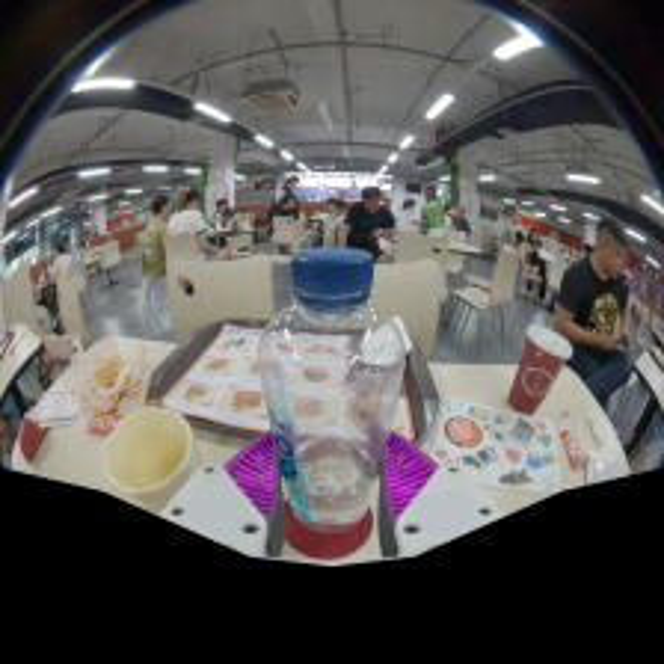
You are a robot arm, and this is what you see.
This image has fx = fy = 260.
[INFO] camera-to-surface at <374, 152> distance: 20 ft
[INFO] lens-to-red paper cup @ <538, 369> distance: 1 ft
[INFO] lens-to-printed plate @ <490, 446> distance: 1 ft
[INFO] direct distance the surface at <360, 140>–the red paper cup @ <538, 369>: 24 ft
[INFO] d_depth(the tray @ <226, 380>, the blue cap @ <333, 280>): 1 ft
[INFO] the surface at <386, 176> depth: 22 ft
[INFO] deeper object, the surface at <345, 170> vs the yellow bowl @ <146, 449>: The surface at <345, 170>
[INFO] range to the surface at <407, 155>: 20 ft
